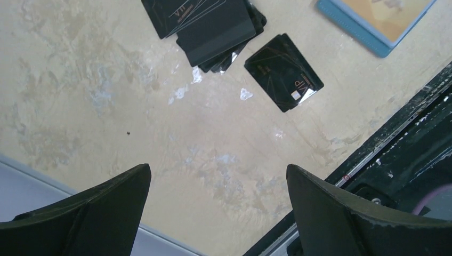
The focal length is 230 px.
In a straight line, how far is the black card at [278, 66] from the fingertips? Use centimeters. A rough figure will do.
19

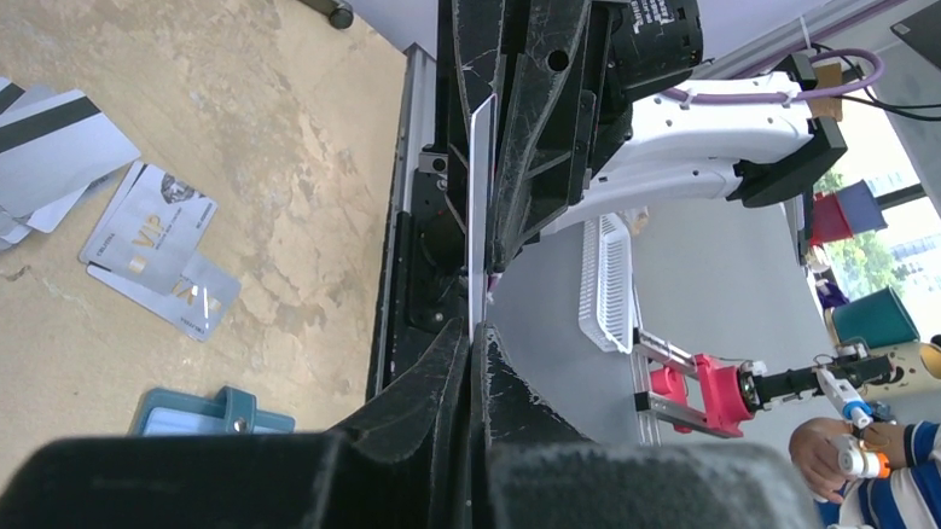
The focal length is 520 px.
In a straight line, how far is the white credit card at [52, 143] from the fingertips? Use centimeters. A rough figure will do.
33

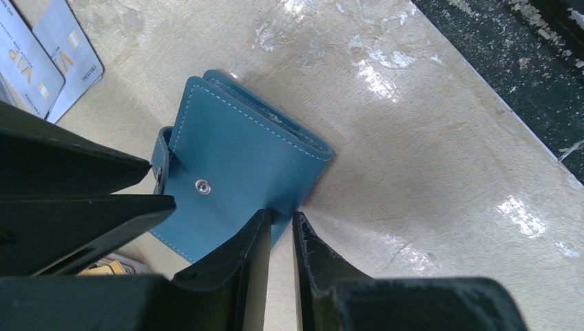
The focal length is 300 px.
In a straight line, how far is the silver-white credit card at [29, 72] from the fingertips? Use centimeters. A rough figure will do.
22

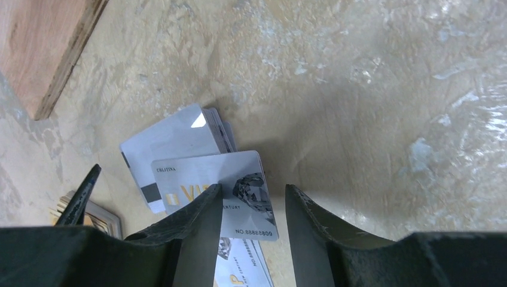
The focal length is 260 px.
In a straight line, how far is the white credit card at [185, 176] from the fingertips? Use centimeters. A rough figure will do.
5

